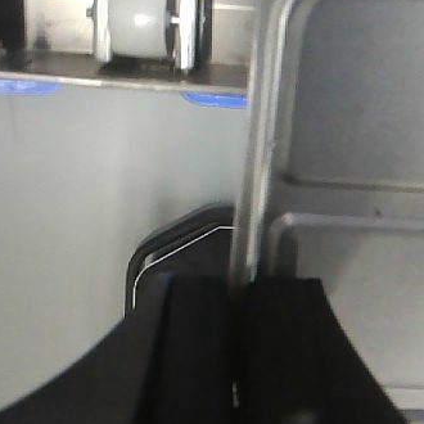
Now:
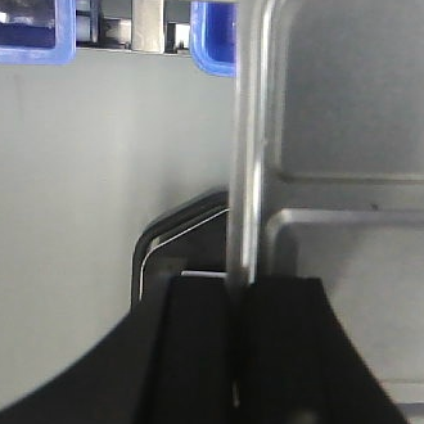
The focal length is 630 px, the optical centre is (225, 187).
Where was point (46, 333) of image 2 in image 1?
[39, 356]
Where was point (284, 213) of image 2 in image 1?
moved
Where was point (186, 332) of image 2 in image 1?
on the gripper
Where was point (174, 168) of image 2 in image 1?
[166, 190]
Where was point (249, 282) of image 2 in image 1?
on the gripper
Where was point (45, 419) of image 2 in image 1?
on the gripper
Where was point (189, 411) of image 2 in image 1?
on the gripper
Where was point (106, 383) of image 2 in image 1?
on the gripper
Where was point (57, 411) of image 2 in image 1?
on the gripper
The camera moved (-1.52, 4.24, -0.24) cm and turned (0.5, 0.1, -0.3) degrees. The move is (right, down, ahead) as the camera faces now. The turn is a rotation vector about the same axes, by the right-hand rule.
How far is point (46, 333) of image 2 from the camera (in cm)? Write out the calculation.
Match in image 1: (39, 356)
Lens distortion: small
Without the rotation = (39, 356) rotated by (-0.5, -0.1, 0.3) degrees = (36, 361)
Parallax in y = 361 - 333 = 28 px
Pixels from centre = 361 - 187 = 174 px
Depth = (focal length × move down - pixels from centre × move ahead) / parallax = (630 × 4.24 - 174 × (-0.24)) / 28 = (2671.2 - (-41.76)) / 28 = 2712.96 / 28 = 96.9 cm
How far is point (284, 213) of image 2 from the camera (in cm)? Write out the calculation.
Match in image 1: it moved, so can't triangulate
Depth by eye ≈ 13.0 cm
